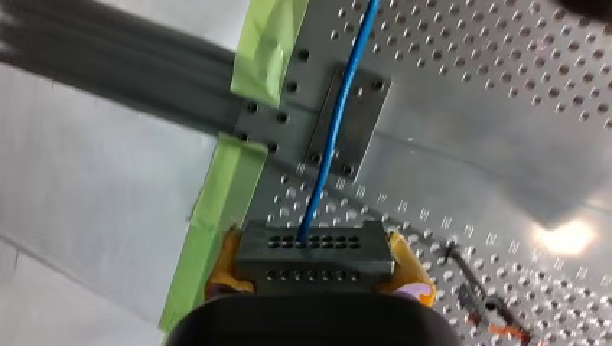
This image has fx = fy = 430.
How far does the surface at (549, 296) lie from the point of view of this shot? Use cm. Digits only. 38.0
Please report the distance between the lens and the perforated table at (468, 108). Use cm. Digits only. 37.6
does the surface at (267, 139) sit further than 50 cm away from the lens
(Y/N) N.
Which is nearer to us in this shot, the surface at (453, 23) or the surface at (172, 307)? surface at (453, 23)
